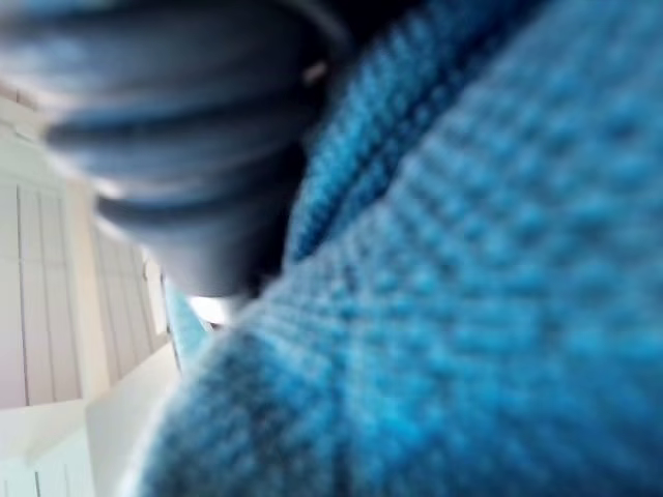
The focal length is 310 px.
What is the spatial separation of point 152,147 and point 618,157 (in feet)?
0.232

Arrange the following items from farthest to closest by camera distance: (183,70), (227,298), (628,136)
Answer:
(227,298), (183,70), (628,136)

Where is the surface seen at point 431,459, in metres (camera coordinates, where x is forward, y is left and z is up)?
(0.040, -0.014, -0.026)

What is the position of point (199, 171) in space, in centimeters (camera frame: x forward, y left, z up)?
(6.7, 2.6, 1.9)

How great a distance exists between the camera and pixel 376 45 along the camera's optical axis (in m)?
0.055

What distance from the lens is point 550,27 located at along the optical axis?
0.039m

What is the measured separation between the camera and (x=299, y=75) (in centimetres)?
6.5

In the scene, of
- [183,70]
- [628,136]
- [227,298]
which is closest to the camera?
[628,136]

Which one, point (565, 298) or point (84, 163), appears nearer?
point (565, 298)

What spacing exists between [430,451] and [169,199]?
0.069m

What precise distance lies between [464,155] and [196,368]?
0.210 ft

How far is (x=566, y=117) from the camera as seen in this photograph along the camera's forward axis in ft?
0.120

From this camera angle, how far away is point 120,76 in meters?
0.053

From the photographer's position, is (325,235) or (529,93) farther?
(325,235)

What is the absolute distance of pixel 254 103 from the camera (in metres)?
0.063

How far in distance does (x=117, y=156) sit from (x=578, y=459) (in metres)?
0.079

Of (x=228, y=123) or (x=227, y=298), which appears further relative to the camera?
(x=227, y=298)

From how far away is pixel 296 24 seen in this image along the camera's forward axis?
5.8 centimetres

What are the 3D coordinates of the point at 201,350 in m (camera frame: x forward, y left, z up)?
(0.075, 0.029, -0.022)

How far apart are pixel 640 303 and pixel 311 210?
5.1 cm

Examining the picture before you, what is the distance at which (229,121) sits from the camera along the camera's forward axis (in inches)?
2.45

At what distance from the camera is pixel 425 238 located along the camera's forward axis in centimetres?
4.6

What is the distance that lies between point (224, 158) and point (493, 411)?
0.211ft
